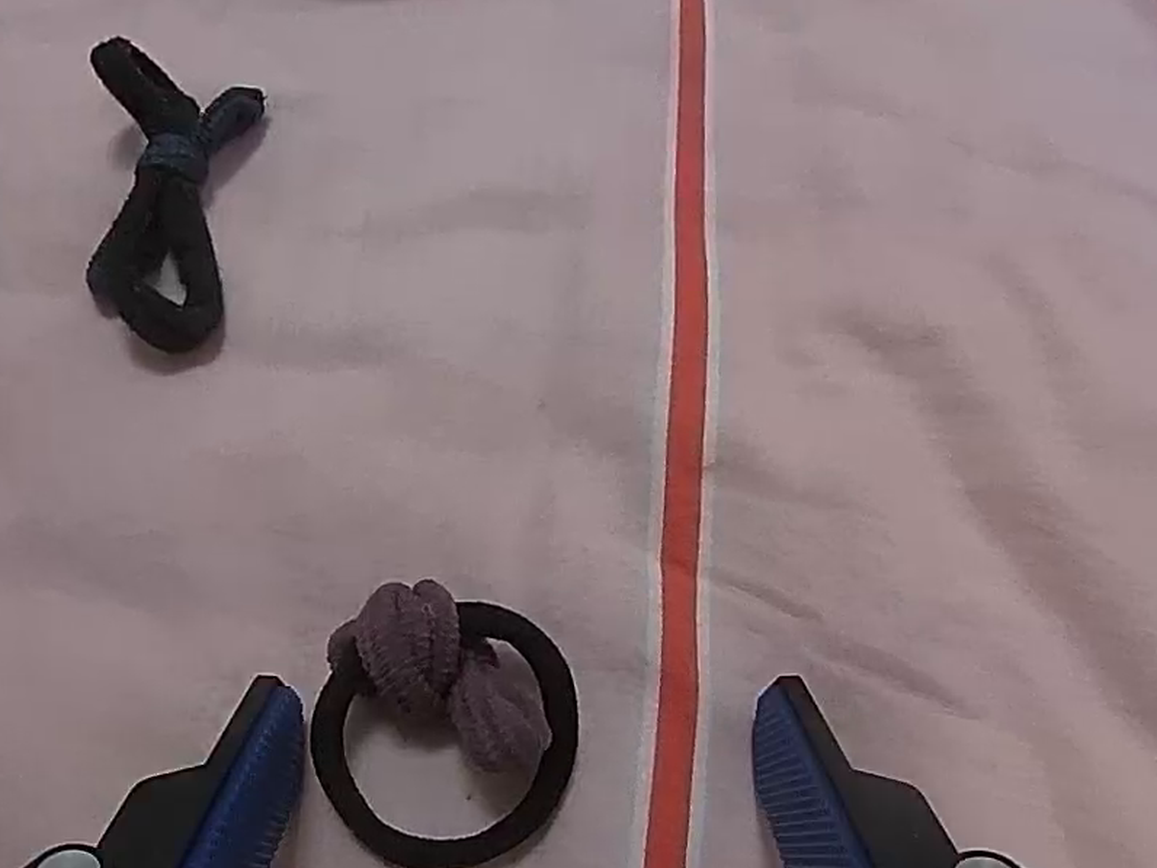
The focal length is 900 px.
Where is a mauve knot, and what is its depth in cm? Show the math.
Position in the image: (414, 657)
Edge pixels: (365, 605), (542, 754)
Span in pixels = √((542 - 365)² + (754 - 605)²) = 231 px
Physical span ≈ 3.0 cm
Distance from the camera = focal length · physical span / span in pixels = 900 · 3.0 / 231 = 11.7 cm
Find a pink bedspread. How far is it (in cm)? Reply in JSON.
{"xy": [744, 263], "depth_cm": 14.8}
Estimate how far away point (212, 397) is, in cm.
14.5
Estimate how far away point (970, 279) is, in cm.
14.3
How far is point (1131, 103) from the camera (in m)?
0.159
